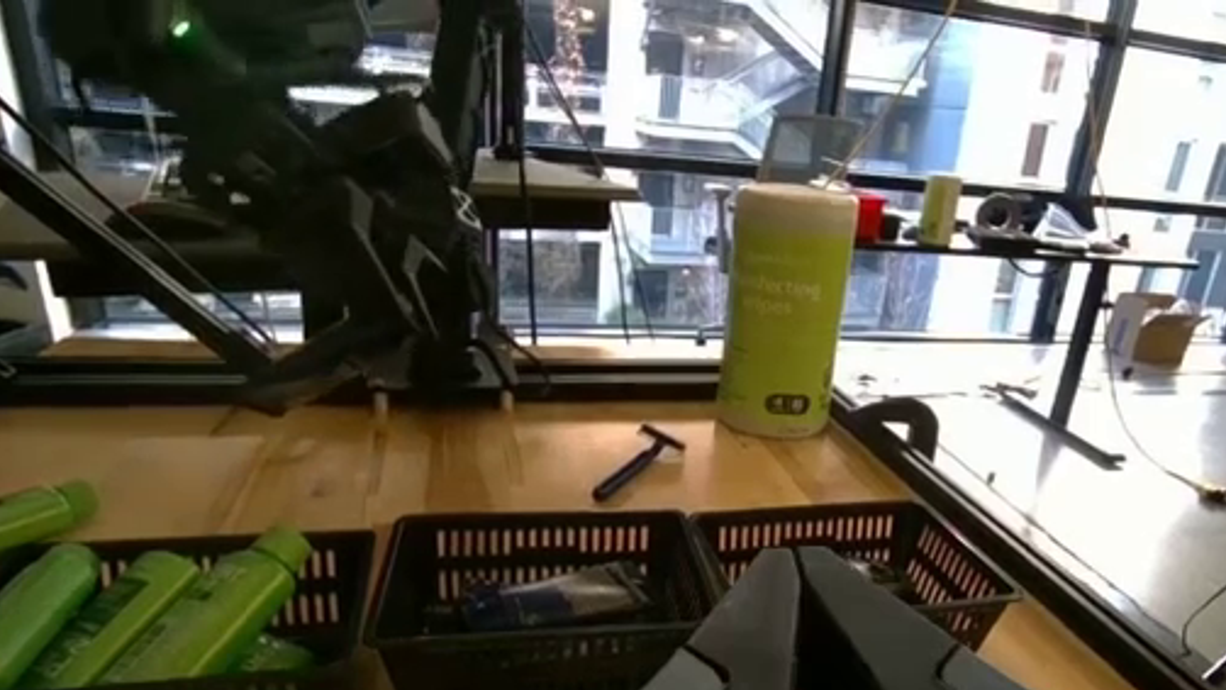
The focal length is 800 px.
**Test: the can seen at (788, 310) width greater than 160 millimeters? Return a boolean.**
false

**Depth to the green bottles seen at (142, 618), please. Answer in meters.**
It's roughly 0.327 meters from the lens.

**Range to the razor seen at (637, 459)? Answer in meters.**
Maybe 0.616 meters.

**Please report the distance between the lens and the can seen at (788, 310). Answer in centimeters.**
Looks like 66.3 centimeters.

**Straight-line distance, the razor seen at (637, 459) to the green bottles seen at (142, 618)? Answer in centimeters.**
It's about 34.2 centimeters.

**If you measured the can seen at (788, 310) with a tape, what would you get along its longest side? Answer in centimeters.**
Somewhere around 21.6 centimeters.

